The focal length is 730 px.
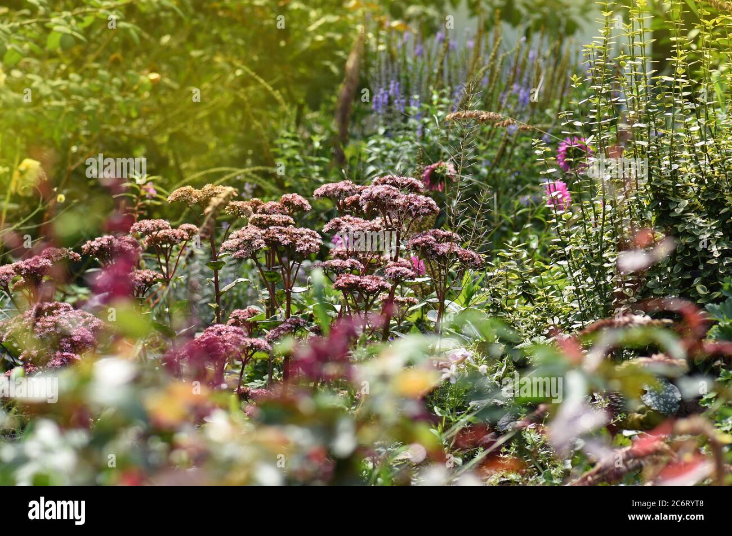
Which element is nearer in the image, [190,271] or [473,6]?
[190,271]

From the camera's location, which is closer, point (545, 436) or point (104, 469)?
point (104, 469)

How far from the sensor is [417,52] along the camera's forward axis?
19.4 ft

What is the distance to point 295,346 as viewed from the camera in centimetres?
236

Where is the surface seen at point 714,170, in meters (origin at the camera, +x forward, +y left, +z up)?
(2.78, -1.33, 0.38)

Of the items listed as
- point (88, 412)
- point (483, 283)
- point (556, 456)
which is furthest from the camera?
point (483, 283)

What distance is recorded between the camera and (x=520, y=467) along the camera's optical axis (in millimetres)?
2371

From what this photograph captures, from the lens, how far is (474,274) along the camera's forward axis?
3.76m

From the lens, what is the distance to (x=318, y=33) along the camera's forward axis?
6340mm

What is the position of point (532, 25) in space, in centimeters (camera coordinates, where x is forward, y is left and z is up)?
(697, -160, 234)

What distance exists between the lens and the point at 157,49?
20.5 ft

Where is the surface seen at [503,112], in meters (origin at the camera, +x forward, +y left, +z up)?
(5.13, -0.97, 1.10)

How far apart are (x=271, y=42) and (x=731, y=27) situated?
4034 mm

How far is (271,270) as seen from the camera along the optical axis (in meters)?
3.00

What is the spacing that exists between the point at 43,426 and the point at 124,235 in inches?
71.2

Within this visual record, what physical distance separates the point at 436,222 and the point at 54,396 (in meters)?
2.90

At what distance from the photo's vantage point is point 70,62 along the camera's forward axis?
601 centimetres

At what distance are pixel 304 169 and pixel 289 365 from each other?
2348 mm

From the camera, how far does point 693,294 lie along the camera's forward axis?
2.69 meters

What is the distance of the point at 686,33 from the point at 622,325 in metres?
5.11

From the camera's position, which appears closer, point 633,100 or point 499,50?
point 633,100

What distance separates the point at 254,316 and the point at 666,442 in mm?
1560

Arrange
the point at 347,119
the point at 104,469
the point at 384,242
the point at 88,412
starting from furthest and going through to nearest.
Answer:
the point at 347,119, the point at 384,242, the point at 88,412, the point at 104,469
